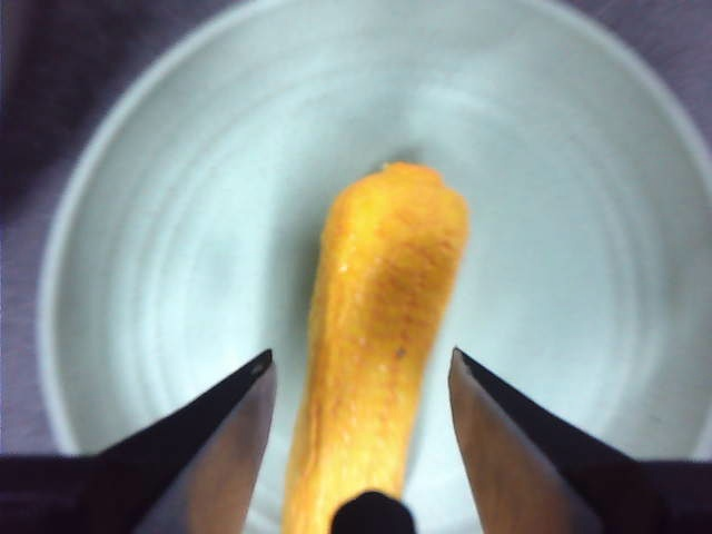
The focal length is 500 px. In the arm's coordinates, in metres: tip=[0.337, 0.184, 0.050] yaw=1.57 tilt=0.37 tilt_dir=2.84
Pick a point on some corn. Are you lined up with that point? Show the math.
Corn: at (383, 333)
Spot straight below the gripper: (363, 361)
Gap right in the image ≈ 0.005 m
Gap up in the image ≈ 0.008 m
Image right, in the arm's axes = (cos(yaw), sin(yaw)) = (cos(1.57), sin(1.57)) = (0.001, 1.000)
Image up, in the arm's axes = (-sin(yaw), cos(yaw)) = (-1.000, 0.001)
Move = gap right * image right + gap up * image up = 0.005 * (0.001, 1.000) + 0.008 * (-1.000, 0.001) = (-0.008, 0.005) m
Goal = tip + move = (0.337, 0.184) + (-0.008, 0.005) = (0.329, 0.189) m
Distance to move = sqrt((-0.008)^2 + 0.005^2) = 0.009 m
Lined up (within 0.02 m)? 0.009 < 0.02, so yes
